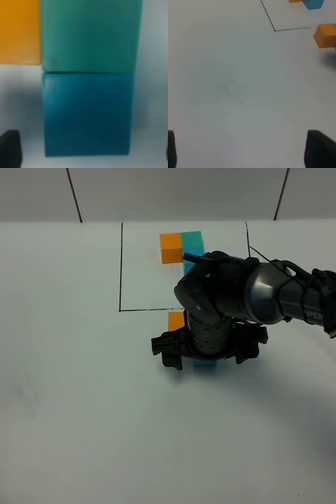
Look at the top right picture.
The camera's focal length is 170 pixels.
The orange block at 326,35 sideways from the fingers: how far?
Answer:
right 23.6 cm
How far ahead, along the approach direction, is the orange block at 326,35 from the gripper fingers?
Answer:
35.7 cm
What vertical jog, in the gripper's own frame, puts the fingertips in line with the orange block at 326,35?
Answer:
up 1.8 cm
